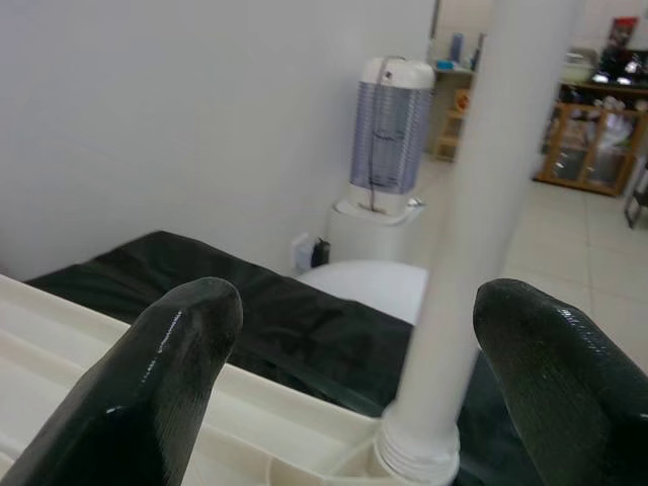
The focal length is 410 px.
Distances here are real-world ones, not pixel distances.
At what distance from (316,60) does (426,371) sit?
0.734m

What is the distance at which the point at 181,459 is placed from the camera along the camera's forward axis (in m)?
0.071

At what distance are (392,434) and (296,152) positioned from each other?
2.157 feet

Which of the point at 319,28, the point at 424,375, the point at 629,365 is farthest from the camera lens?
the point at 319,28

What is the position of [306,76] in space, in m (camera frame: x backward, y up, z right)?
(-0.819, 0.329, -0.042)

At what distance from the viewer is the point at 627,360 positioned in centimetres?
6.5

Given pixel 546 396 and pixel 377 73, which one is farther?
pixel 377 73

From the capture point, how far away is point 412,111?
3.042 ft

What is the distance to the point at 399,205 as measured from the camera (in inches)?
40.31

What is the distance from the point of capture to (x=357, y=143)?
102.0 centimetres

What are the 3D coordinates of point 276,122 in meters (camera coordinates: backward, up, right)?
(-0.785, 0.229, -0.095)

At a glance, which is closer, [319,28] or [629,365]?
[629,365]

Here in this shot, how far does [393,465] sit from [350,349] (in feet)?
0.624

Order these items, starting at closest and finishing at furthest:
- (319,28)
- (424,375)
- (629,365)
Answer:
(629,365) → (424,375) → (319,28)

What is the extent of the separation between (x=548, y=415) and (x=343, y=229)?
37.79 inches

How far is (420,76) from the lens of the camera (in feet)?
3.041

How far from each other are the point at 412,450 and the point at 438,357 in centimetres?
7.0

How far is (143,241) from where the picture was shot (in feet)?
1.968

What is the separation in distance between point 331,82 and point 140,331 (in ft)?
2.893

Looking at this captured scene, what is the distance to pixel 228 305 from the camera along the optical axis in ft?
0.309

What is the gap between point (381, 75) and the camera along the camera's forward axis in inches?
36.92

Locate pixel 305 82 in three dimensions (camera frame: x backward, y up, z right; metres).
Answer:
(-0.820, 0.318, -0.044)

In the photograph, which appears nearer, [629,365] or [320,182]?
[629,365]
